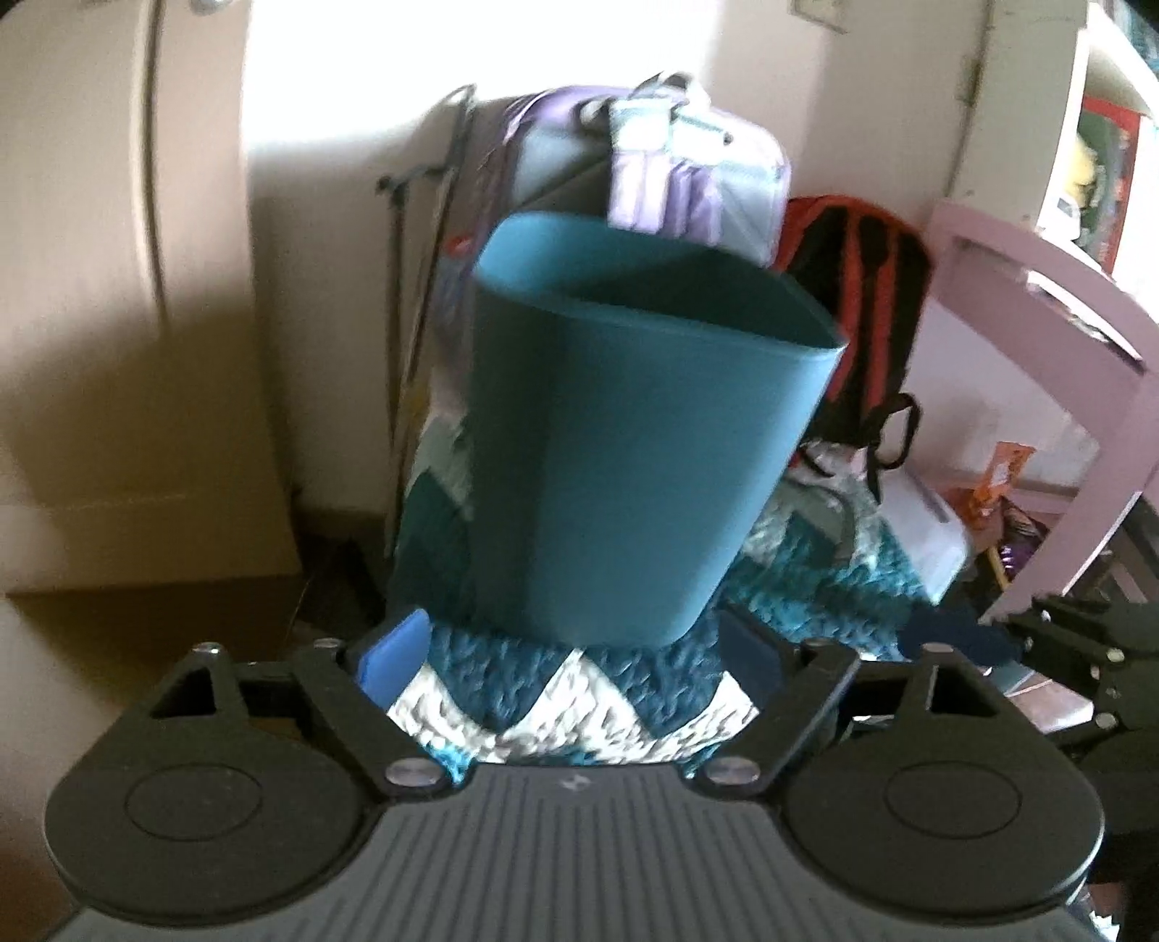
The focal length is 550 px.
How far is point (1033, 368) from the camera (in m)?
0.483
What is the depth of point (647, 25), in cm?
48.3
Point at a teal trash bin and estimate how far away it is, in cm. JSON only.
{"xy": [650, 380], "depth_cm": 26.4}
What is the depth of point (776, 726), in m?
0.068
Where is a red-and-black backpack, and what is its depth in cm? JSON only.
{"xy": [851, 253], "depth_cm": 60.6}
